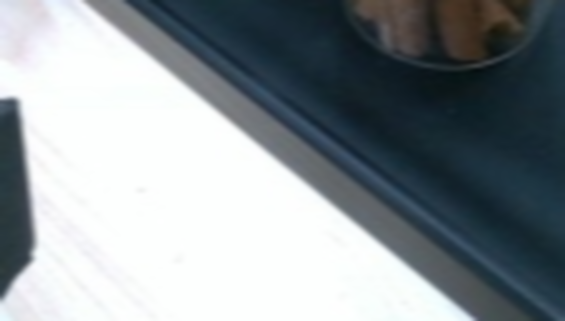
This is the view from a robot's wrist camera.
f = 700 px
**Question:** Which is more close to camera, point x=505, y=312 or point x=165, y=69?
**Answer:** Point x=505, y=312.

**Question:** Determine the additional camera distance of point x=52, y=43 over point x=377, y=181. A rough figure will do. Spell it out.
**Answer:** Five centimetres.

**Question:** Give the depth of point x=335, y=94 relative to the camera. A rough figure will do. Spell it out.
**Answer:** Twenty centimetres.

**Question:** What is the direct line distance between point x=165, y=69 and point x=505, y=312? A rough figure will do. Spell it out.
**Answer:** Thirteen centimetres.

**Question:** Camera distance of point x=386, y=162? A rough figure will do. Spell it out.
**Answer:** Nineteen centimetres.

